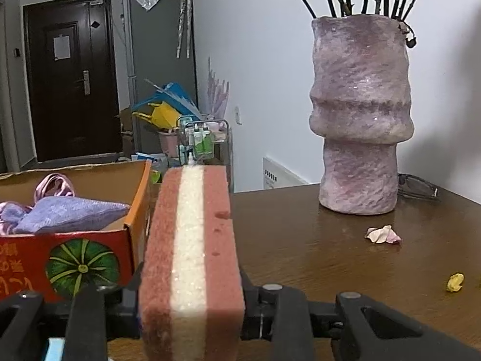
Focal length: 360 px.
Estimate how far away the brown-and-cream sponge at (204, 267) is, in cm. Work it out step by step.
True size ≈ 2.9 cm
Opposite edges: (143, 267), (239, 267)
Apparent size = 239 − 143 = 96 px
Depth = focal length × true size / apparent size = 360 × 2.9 / 96 = 10.9 cm
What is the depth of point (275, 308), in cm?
9.6
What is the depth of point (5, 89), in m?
3.552
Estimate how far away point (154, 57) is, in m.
2.785
